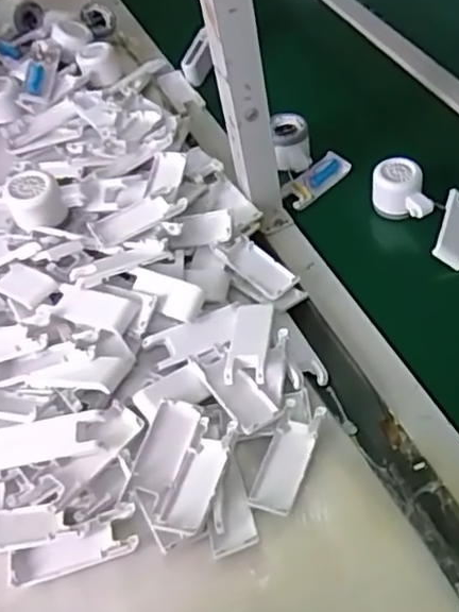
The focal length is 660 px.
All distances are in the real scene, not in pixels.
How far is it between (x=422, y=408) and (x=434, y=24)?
89.5cm

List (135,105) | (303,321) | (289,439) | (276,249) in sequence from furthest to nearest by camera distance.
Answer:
(135,105) → (276,249) → (303,321) → (289,439)

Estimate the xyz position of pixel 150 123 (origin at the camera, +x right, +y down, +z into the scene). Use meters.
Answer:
(-0.097, -0.237, 0.882)

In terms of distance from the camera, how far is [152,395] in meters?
0.627

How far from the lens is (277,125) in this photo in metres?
0.852

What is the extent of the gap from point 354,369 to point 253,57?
324 mm

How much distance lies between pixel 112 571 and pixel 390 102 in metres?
0.739

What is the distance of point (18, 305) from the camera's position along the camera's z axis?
2.330 feet

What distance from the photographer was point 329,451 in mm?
588

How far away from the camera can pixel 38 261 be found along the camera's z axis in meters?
0.742

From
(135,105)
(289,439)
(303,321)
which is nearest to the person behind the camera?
(289,439)

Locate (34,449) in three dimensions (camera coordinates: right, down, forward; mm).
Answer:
(-166, 126, 616)

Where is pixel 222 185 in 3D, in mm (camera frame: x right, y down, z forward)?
(-4, -148, 819)

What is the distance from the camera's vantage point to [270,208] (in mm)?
793

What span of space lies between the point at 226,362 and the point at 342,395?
0.116 m

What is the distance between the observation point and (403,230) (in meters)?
0.790

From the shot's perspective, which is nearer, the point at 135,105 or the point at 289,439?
the point at 289,439

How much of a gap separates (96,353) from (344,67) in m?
0.640

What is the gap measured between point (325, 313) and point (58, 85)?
0.537 meters

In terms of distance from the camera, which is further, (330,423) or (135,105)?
(135,105)

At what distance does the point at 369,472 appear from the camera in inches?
22.59

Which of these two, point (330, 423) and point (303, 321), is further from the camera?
point (303, 321)

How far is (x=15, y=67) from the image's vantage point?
100.8 cm
